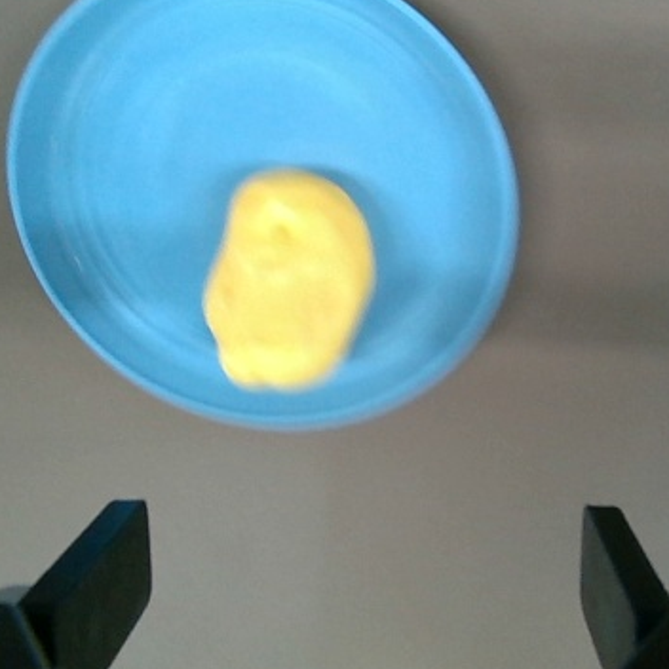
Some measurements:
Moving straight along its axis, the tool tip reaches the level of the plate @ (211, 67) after 12.9 cm.
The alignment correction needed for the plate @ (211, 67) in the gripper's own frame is 6.7 cm left and 11.6 cm up.
